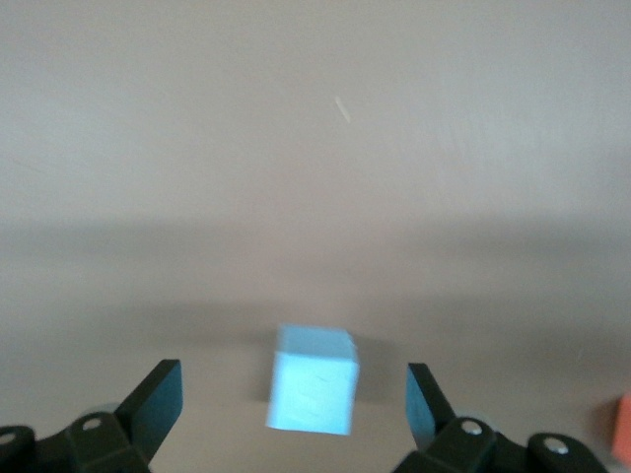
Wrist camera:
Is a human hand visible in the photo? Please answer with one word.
No
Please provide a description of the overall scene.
A light blue block rests on a plain, pale, slightly reflective surface, between two black gripper fingers with blue inner faces. Part of an orange-red object is visible at the lower right edge. Soft, dark shadows or reflections extend across the surface.
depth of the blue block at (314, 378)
251 mm
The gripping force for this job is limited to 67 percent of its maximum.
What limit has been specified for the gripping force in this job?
The gripping force is limited to 67 percent of its maximum.
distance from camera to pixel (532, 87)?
307 mm
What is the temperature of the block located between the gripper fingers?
The temperature of the block cannot be determined from the photo.
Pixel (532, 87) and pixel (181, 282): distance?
331 mm
